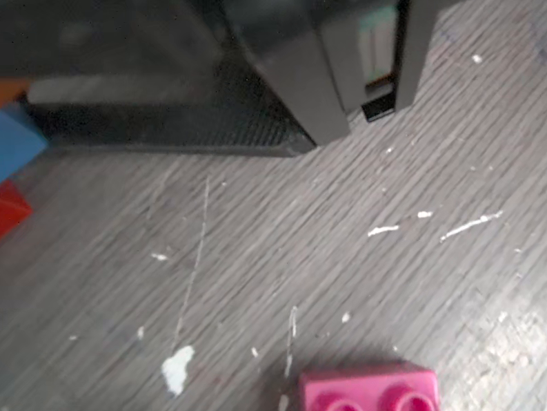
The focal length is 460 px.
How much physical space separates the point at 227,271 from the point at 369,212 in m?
0.04

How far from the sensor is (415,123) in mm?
134

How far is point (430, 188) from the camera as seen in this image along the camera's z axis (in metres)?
0.13

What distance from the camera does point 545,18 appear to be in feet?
0.47

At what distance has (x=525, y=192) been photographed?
5.17 inches

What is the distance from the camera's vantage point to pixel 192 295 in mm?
123

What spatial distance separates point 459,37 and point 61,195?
0.12 meters

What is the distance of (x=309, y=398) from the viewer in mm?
99

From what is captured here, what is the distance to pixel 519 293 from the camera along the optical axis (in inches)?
4.92

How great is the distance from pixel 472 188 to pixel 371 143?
3.3 cm

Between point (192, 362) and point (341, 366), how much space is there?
0.125ft

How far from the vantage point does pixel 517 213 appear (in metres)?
0.13

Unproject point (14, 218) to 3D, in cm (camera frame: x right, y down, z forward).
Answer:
(-6.2, 0.3, 12.3)

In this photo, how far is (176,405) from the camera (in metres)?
0.12

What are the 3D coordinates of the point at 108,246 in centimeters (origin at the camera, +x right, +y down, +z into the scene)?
(-4.0, 1.0, 12.4)

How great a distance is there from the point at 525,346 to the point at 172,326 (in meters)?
0.10

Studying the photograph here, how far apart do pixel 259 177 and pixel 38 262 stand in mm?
58

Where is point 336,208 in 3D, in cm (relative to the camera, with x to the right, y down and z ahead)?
(1.9, 0.1, 12.8)
